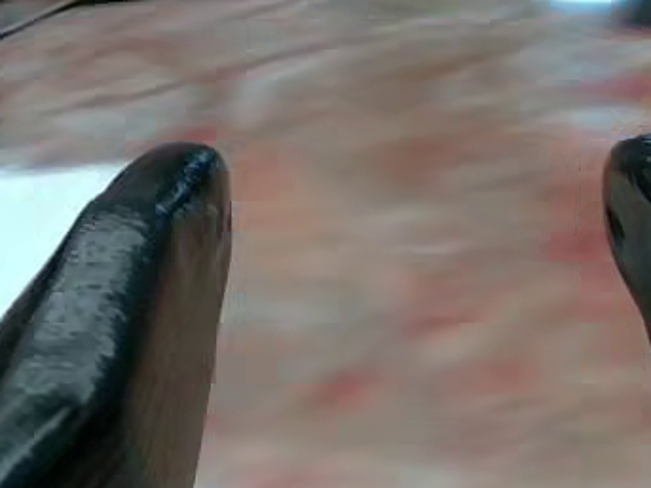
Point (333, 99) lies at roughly 50.6cm from the camera.
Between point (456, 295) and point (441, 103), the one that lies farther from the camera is point (441, 103).
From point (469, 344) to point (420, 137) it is 18.8cm.
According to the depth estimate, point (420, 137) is 43.8cm from the camera.
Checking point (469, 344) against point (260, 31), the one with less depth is point (469, 344).
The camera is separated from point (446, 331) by 28.6cm.
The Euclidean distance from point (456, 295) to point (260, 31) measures 51.7cm.
